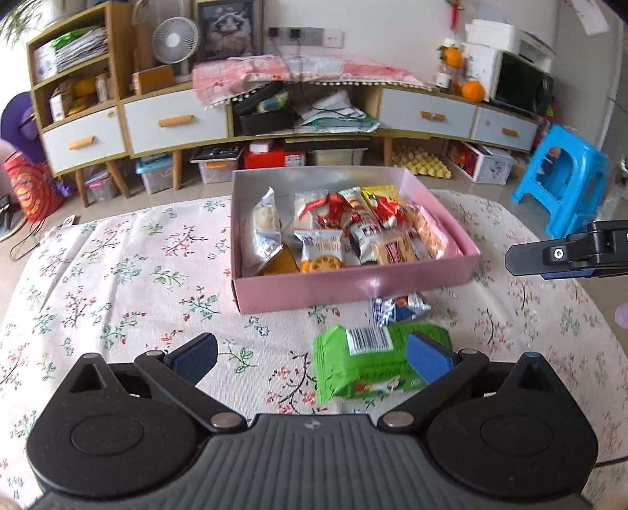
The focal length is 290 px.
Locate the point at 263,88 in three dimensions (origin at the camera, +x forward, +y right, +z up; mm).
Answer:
(816, -156, 580)

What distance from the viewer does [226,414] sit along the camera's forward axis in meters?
0.062

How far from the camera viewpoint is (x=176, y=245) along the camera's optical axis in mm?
315

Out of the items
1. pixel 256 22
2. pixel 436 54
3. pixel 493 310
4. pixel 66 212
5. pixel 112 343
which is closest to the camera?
pixel 112 343

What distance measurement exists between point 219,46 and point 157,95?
353 mm

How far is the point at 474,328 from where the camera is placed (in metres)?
0.254

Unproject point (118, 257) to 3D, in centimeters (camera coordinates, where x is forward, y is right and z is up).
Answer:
(29.2, -22.8, 1.1)

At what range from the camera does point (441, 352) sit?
102 millimetres

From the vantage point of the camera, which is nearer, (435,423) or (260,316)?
(435,423)

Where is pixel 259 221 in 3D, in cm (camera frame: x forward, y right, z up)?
(28.5, -5.2, 4.5)

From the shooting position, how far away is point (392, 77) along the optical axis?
87.7cm

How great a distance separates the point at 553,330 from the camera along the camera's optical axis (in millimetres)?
248

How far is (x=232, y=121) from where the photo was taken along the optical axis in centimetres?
88.0

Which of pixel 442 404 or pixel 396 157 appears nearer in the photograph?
pixel 442 404

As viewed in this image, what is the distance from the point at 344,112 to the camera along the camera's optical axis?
95.0cm

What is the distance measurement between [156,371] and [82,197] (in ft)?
4.197

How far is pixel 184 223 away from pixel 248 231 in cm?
11.3

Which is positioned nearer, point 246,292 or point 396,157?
point 246,292

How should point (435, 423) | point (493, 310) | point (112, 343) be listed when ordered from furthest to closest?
point (493, 310), point (112, 343), point (435, 423)

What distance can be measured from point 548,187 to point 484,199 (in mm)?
1236

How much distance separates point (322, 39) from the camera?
3.078 ft

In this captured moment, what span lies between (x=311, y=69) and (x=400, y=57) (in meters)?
0.520

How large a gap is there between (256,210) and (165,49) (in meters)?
0.935
